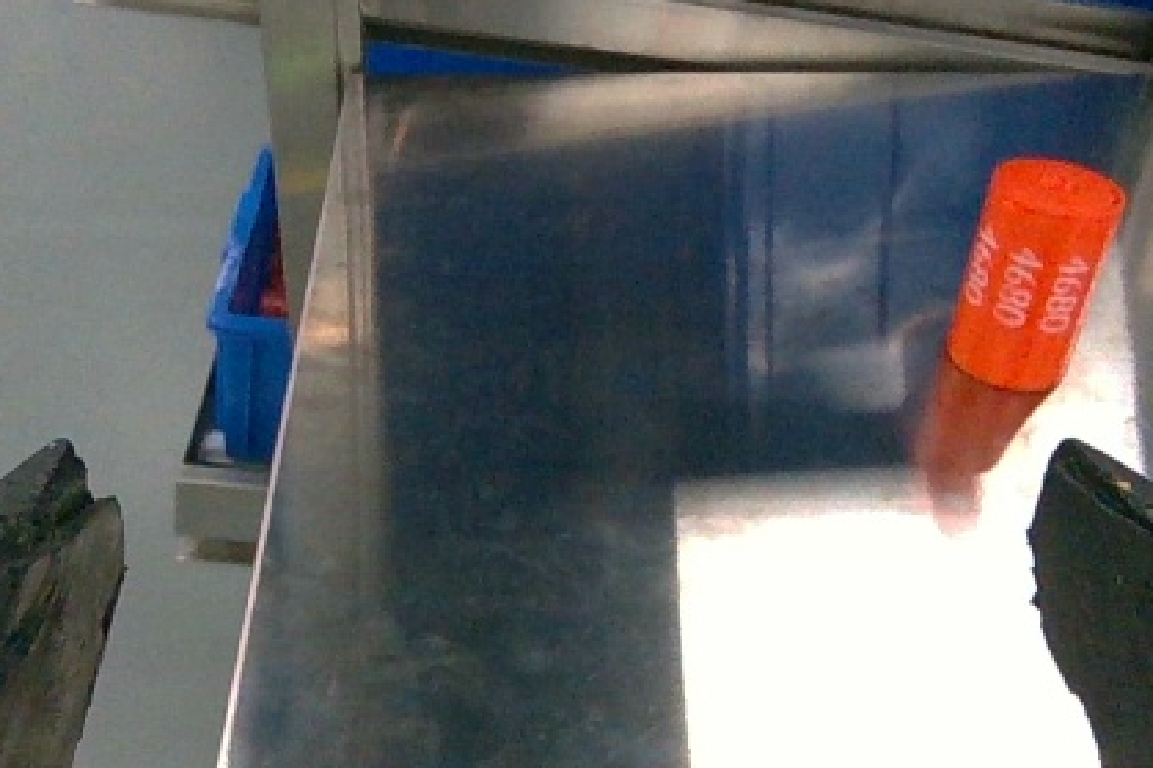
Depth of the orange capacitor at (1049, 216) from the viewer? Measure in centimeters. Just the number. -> 40.9
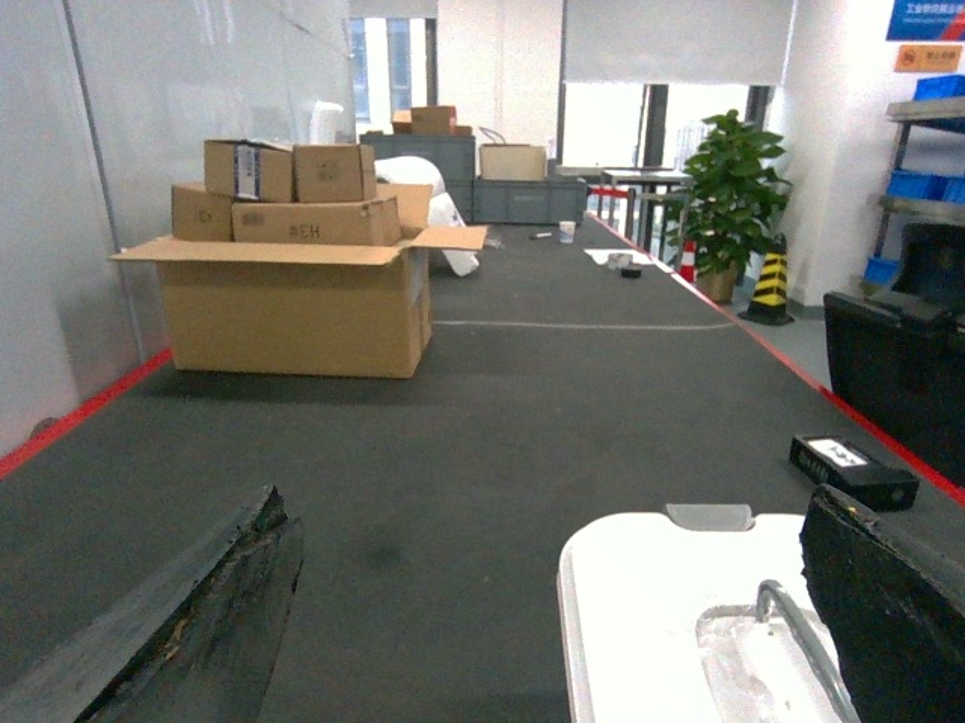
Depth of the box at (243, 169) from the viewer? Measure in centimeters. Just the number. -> 106.2
